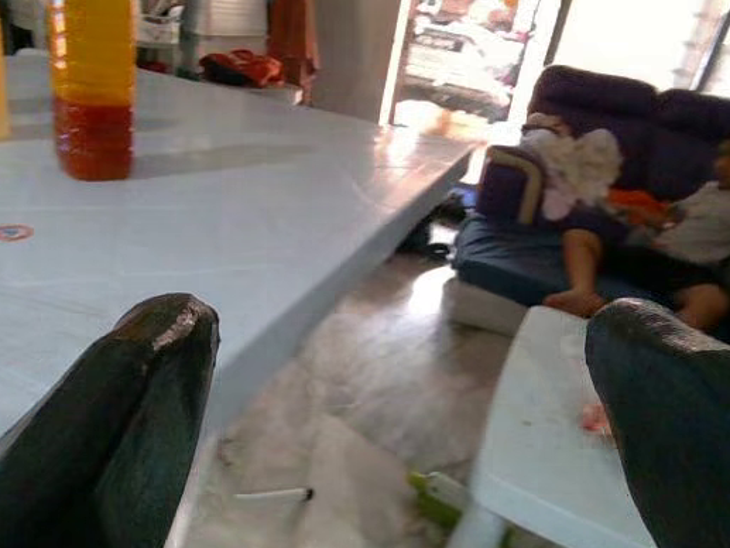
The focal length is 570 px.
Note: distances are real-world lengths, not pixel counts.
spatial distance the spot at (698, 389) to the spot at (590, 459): 66.1 cm
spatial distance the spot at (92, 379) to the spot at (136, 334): 1.1 cm
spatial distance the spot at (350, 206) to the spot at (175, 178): 15.3 cm
